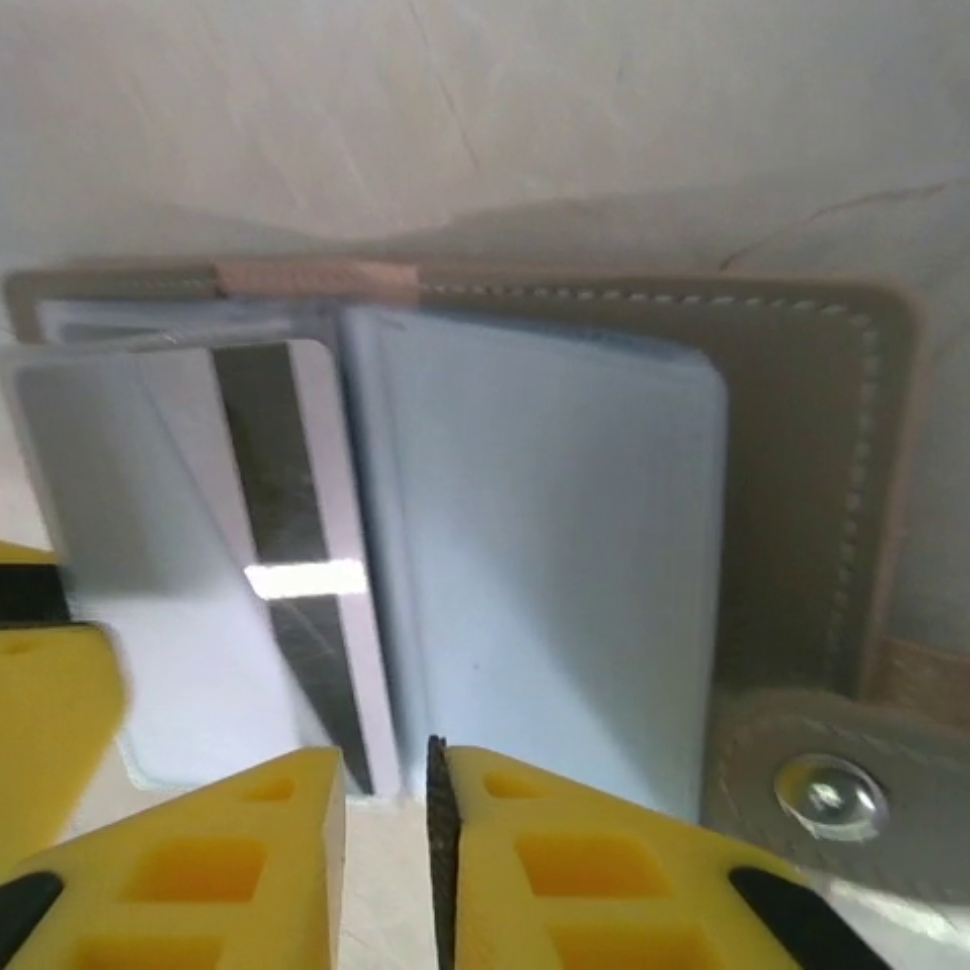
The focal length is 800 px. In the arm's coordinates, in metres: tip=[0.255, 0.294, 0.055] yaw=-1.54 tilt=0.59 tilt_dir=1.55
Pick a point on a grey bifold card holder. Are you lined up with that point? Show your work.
Grey bifold card holder: at (859, 752)
Spot straight below the gripper: (501, 657)
Offset right in the picture ~ 0.044 m
Offset up in the picture ~ 0.011 m, ignoring height (the point only appears below the landing spot because of the viewpoint)
Picture right, in the arm's axes = (cos(yaw), sin(yaw)) = (cos(-1.54), sin(-1.54)) = (0.031, -1.000)
Picture up, in the arm's axes = (-sin(yaw), cos(yaw)) = (1.000, 0.031)
Move = offset right * picture right + offset up * picture up = 0.044 * (0.031, -1.000) + 0.011 * (1.000, 0.031) = (0.012, -0.044) m
New position = tip + move = (0.255, 0.294) + (0.012, -0.044) = (0.267, 0.250) m
Length of the move = sqrt(0.012**2 + (-0.044)**2) = 0.046 m
Lined up (within 0.02 m)? 0.046 >= 0.02, so no
